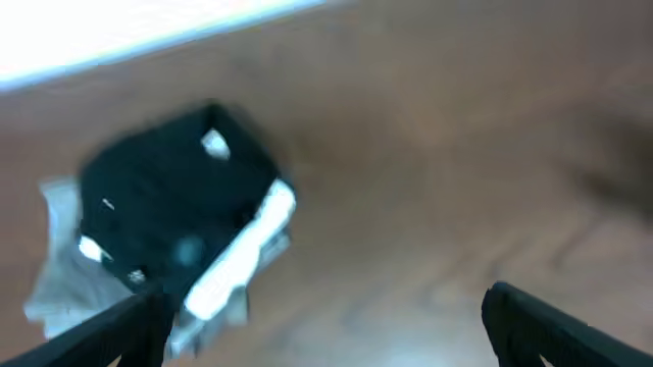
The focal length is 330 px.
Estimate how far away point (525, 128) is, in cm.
52.2
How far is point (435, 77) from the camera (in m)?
0.566
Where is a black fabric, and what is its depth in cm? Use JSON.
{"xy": [166, 194], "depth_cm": 38.0}
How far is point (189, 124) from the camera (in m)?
0.419
